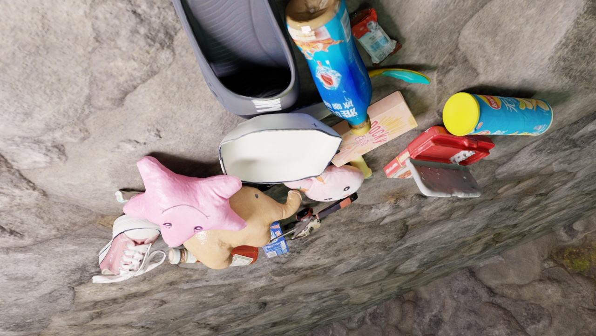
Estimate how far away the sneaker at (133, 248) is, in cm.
79.5
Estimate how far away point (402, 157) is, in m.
0.845
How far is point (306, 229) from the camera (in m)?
1.007
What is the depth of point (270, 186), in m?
0.740
